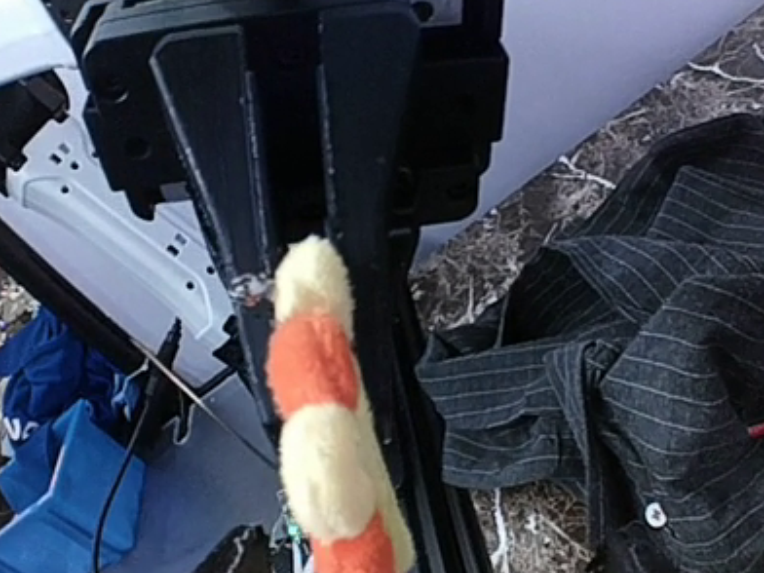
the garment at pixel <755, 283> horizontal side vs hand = Right.
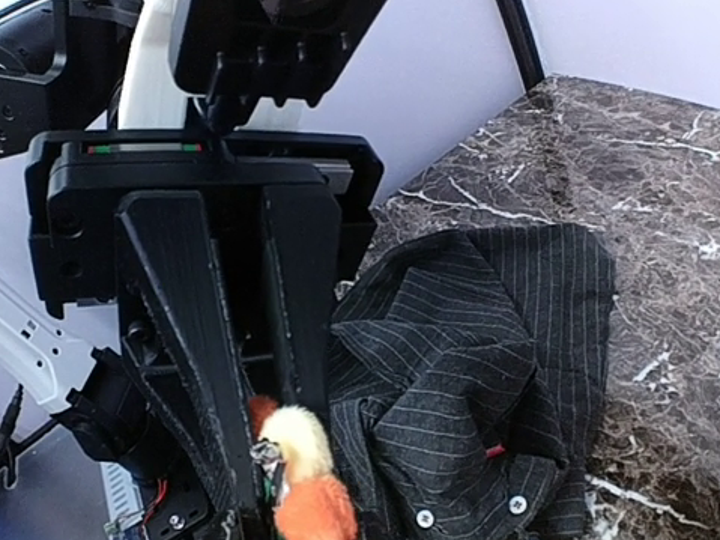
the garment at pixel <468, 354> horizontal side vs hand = Right.
